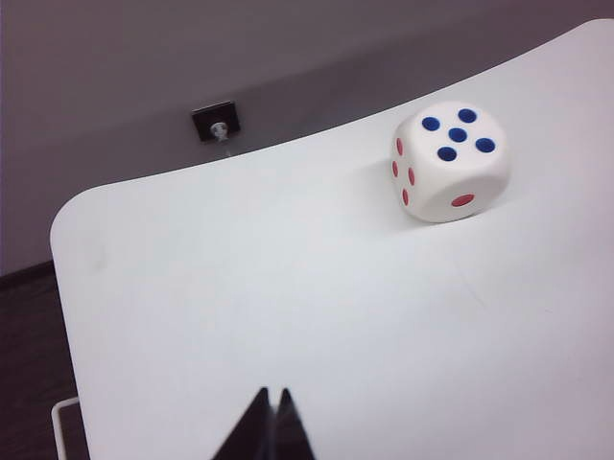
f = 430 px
In which lateral direction, left or right, does the dice sit relative to the gripper?
Right.
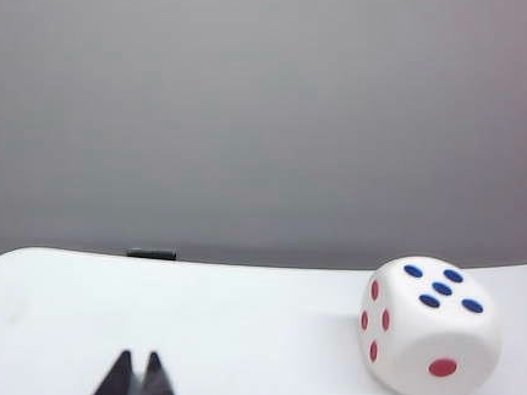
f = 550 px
In which lateral direction, left or right, does the dice sit relative to the gripper?
Right.
